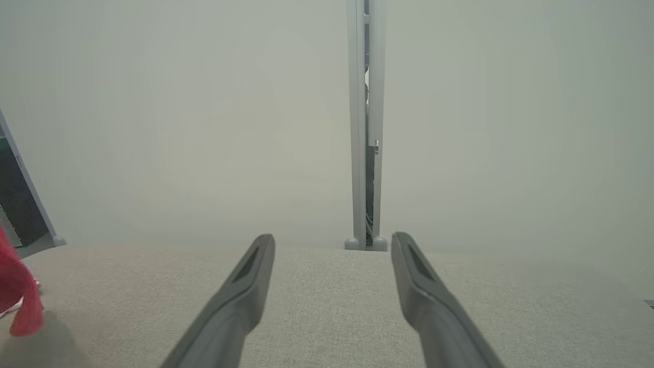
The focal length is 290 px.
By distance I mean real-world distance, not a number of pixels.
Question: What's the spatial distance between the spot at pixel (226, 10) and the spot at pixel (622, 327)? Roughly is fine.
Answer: Straight line: 84 cm.

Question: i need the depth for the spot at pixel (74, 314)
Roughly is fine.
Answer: About 35 cm from the camera.

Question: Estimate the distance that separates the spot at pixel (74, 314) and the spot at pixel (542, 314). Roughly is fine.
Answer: Around 58 cm.

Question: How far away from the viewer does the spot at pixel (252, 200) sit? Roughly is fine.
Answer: Close to 78 cm.

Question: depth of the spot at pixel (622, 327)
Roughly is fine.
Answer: The camera is 30 cm from the spot at pixel (622, 327).

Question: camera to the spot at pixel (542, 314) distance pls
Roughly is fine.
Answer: I'd say 32 cm.

